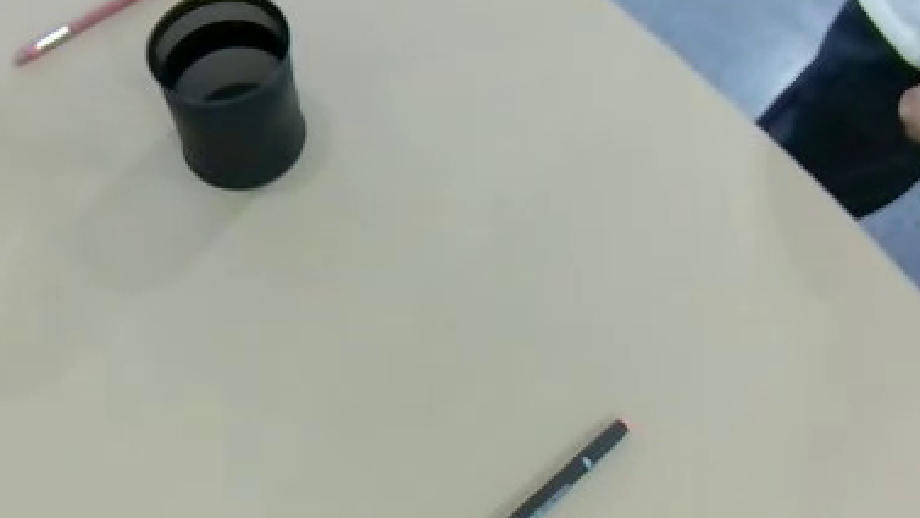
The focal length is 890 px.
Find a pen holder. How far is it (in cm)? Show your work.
Location: (218, 50)
Edge pixels: (171, 109), (292, 69)
Size in the image = √((292 − 171)² + (109 − 69)²) = 127 px
Real size ≈ 7.1 cm
Distance from the camera = focal length × real size ÷ size in the image = 890 × 7.1 ÷ 127 = 49.8 cm
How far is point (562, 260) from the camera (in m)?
0.530
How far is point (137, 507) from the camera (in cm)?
49.2
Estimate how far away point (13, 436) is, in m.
0.510
